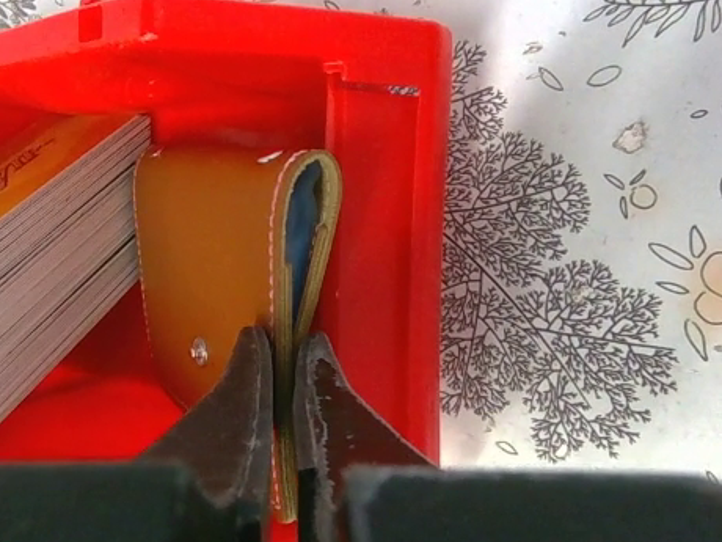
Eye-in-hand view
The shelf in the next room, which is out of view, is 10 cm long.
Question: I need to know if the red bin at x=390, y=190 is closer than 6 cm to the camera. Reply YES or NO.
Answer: NO

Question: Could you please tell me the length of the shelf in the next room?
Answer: The shelf in the next room is 10 cm long.

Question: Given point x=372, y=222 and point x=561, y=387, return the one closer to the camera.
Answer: point x=372, y=222

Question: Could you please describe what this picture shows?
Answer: A dark gripper is closed around the edge of a brown, stitched, leather-like case inside a red plastic container, with a stack of books or booklets beside it and a patterned cloth underneath.

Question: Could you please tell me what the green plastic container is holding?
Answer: The container is actually red, and it holds a brown stitched case and a stack of books or booklets.

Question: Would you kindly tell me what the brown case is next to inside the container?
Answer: The brown case is next to a stack of books or booklets.

